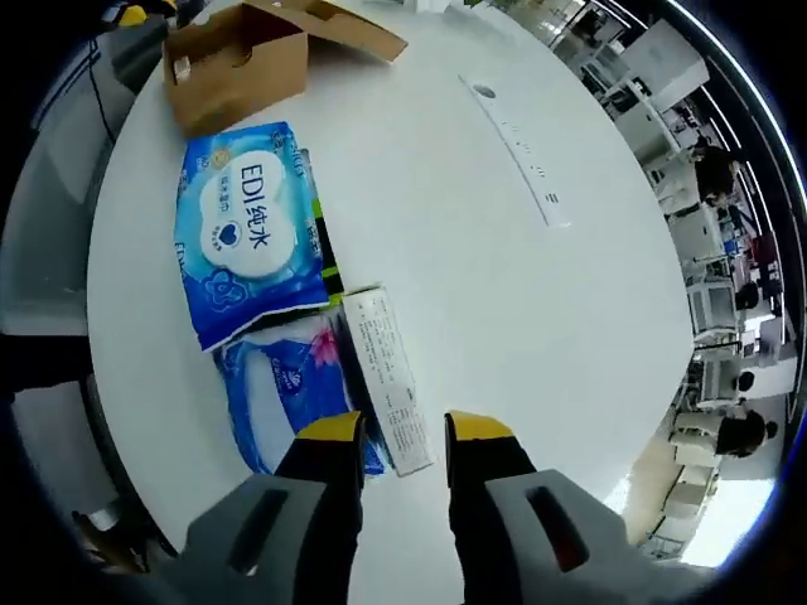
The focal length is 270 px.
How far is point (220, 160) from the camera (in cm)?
16.3
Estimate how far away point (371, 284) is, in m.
0.219
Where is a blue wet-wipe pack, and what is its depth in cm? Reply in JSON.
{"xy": [245, 227], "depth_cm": 16.1}
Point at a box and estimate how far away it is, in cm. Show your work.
Position in the image: (368, 308)
Edges: (366, 387), (411, 374)
Size in the image = √((411 − 366)² + (387 − 374)²) = 47 px
Physical size ≈ 2.7 cm
Depth = focal length × physical size ÷ size in the image = 270 × 2.7 ÷ 47 = 15.5 cm
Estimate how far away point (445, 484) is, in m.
0.200
